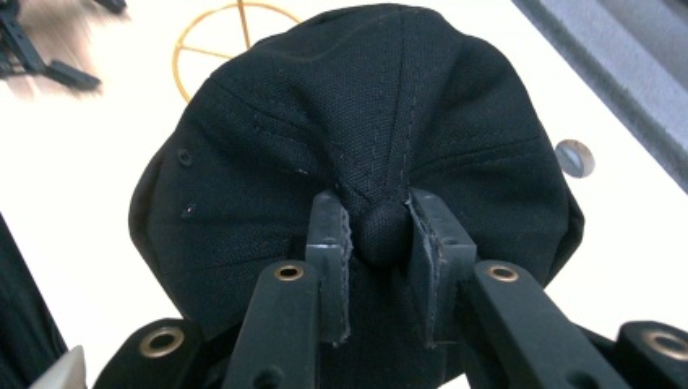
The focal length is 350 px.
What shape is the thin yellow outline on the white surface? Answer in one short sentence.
It is a circle with lines running inside it.

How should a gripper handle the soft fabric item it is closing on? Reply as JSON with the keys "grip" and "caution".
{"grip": "pinch a fold of the fabric between the jaws", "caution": "lift slowly so the cloth doesn't slip out"}

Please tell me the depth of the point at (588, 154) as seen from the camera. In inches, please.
~16 inches.

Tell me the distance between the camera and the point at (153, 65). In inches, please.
~14 inches.

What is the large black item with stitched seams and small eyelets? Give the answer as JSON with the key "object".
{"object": "cap"}

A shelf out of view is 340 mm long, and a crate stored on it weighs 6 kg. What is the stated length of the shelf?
340 mm

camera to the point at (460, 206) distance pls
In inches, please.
~5 inches.

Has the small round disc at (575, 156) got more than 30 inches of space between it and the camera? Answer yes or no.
No.

